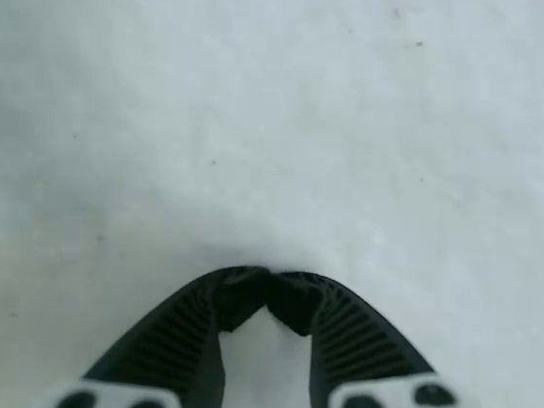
Query: Determine whether the spot at pixel (163, 317) is located at a distance greater than 20 cm from the camera. Reply YES or NO.
Result: NO.
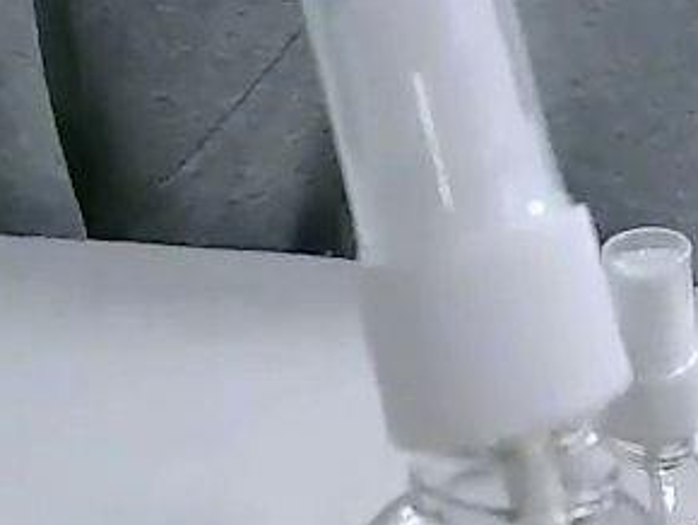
Query: Determine whether the spot at pixel (660, 164) is located at a distance greater than 85 cm from the camera. Reply YES or NO.
Result: NO.
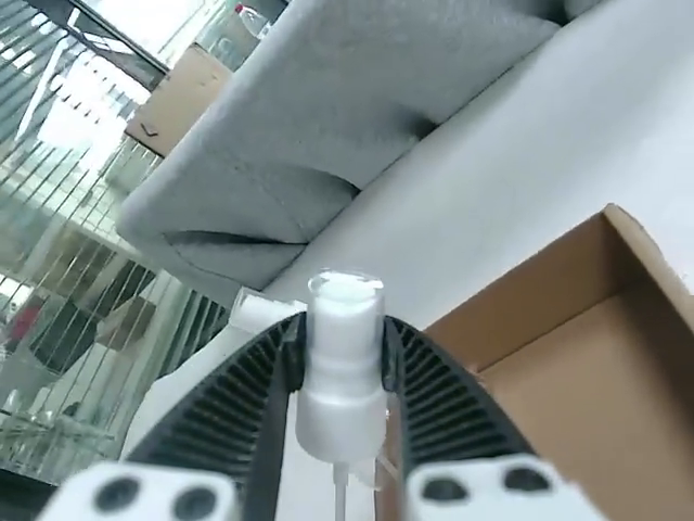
Query: Determine whether the spot at pixel (171, 83) is located at a distance greater than 50 cm from the camera. Reply YES or NO.
Result: YES.
